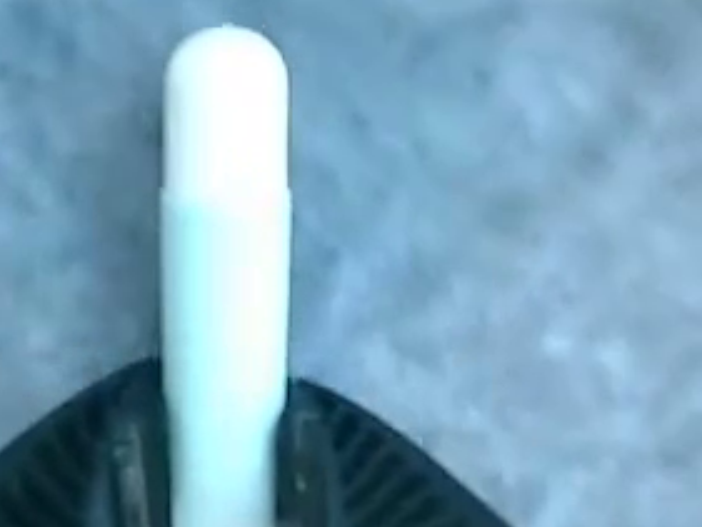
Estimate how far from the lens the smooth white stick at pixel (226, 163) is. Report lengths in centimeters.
10.4 cm
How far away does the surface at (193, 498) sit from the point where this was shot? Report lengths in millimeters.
117 mm
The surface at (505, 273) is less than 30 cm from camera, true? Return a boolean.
true
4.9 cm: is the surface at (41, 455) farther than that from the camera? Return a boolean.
true
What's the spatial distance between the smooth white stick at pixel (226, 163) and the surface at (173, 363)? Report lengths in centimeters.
2.2 cm
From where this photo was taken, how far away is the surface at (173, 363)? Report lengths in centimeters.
11.3 cm
